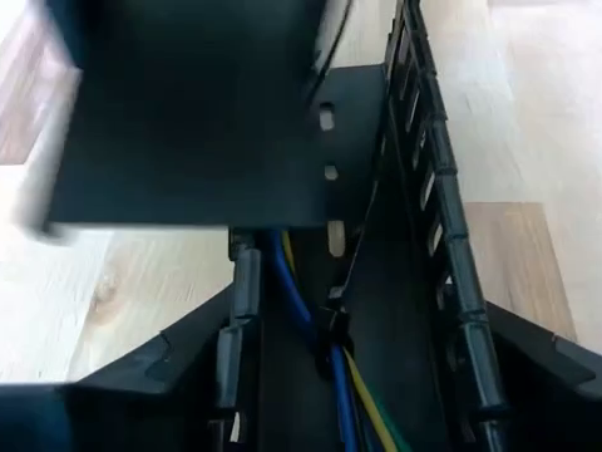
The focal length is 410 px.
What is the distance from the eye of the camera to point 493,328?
0.077 meters

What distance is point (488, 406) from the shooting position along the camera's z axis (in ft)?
0.211

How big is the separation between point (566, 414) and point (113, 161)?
0.321 ft

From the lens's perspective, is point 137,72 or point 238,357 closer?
point 238,357

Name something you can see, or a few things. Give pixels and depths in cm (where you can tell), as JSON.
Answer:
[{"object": "toothed walls", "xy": [232, 339], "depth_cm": 7.4}, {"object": "cables", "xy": [339, 376]}]

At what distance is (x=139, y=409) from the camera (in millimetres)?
47

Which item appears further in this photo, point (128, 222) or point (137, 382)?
point (128, 222)

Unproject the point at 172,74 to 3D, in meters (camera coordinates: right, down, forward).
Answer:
(-0.032, -0.038, 0.102)

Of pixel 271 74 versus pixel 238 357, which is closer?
pixel 238 357

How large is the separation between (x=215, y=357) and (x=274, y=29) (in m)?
0.083

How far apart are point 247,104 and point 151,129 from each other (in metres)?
0.024

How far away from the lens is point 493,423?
6.5 cm

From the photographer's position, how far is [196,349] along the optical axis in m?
0.068

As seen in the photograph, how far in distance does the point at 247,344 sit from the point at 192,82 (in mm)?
65

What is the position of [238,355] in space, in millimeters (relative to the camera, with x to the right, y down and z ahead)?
(-11, 23, 73)

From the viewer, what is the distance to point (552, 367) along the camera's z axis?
0.062m

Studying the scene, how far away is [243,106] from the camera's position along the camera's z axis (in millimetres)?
99

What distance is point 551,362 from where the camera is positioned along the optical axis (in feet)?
0.208
